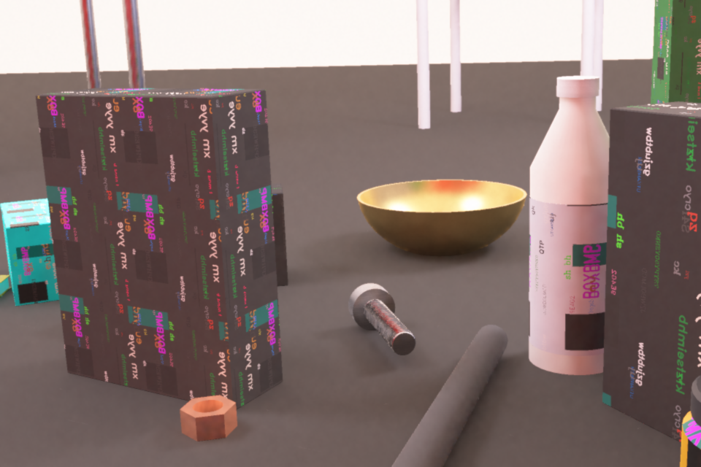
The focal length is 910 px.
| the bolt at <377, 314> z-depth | 0.753m. |
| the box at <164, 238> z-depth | 0.636m. |
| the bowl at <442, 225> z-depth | 0.971m. |
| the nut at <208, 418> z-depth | 0.593m. |
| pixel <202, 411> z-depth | 0.618m. |
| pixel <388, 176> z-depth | 1.555m. |
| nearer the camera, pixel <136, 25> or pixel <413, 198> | Pixel <413, 198>. |
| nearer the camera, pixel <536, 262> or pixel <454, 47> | Pixel <536, 262>. |
